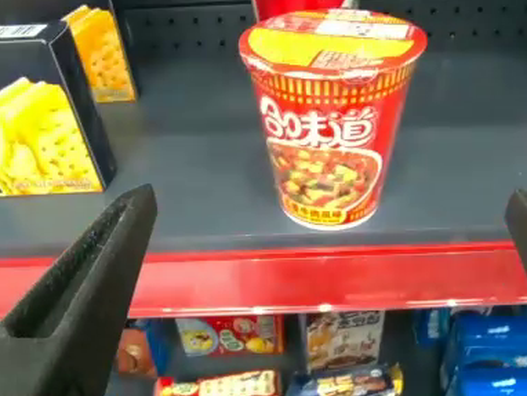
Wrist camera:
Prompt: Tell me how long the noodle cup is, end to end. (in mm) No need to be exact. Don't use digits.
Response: one hundred eleven millimetres

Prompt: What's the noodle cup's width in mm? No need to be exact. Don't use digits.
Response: seventy-two millimetres

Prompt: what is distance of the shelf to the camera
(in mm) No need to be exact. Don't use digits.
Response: two hundred eighty-five millimetres

